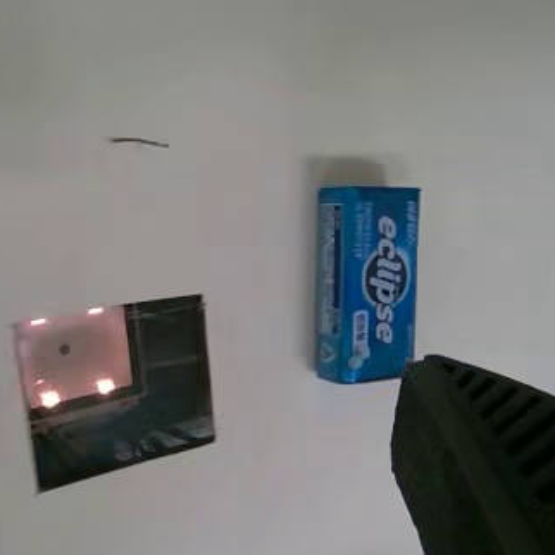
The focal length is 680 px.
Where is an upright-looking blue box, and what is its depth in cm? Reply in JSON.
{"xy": [366, 259], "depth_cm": 25.8}
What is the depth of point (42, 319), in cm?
22.4
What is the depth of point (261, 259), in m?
0.259
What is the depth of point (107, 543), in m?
0.248
